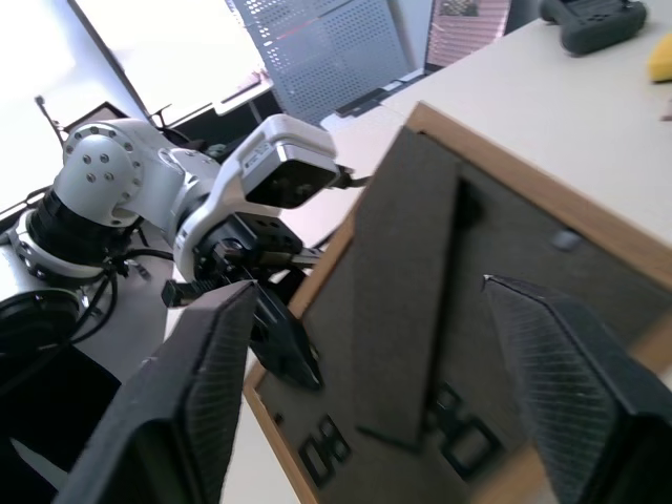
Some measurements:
Along the optical axis, the spot at (x=284, y=460) is offset behind the spot at (x=445, y=450) by 5.3 cm.
The spot at (x=387, y=357) sits 16.2 cm from the camera.
The real-world distance between the spot at (x=605, y=436) and the spot at (x=284, y=460) is approximately 16.7 cm.
For the spot at (x=401, y=484) versus the spot at (x=605, y=436), the deeper object is the spot at (x=401, y=484).
The depth at the spot at (x=182, y=212) is 25.1 cm.
